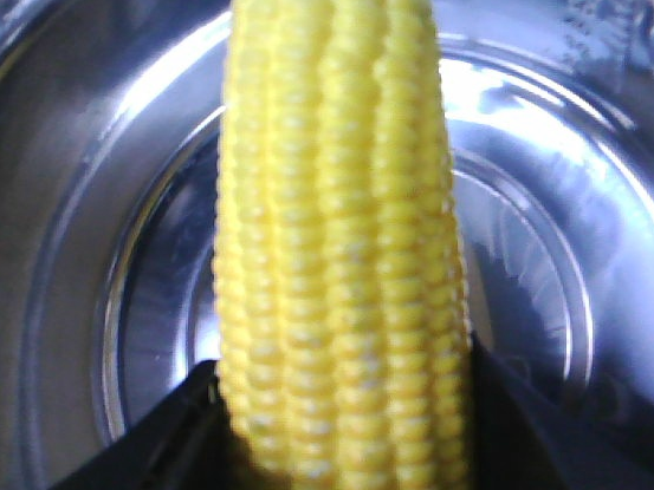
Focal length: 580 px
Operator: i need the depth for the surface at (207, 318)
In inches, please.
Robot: 7.4 in
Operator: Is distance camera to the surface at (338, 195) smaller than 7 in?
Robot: yes
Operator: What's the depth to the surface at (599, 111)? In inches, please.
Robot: 5.8 in
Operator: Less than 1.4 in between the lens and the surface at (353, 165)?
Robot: no
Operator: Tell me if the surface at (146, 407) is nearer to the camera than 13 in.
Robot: yes
